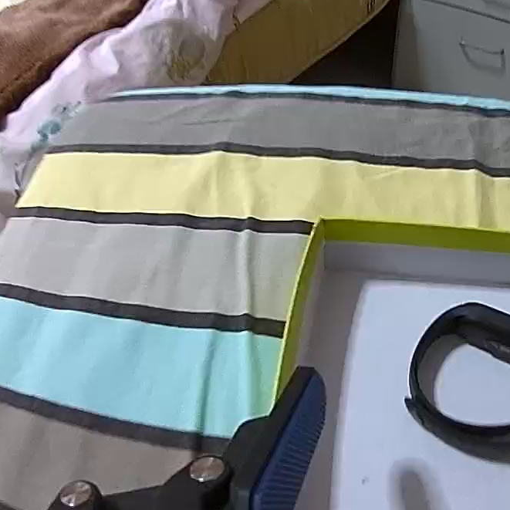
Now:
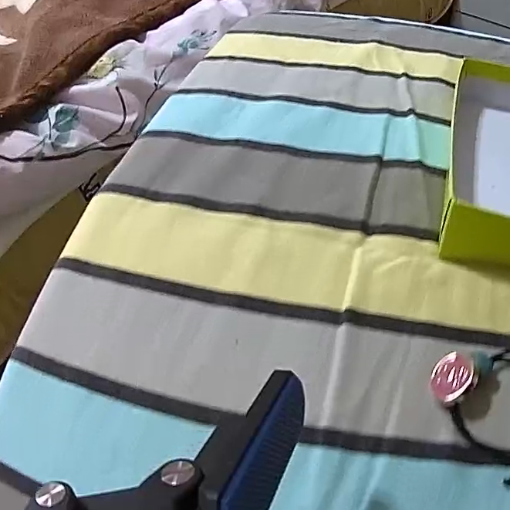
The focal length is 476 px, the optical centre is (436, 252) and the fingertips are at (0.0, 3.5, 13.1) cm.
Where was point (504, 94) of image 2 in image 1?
[398, 257]
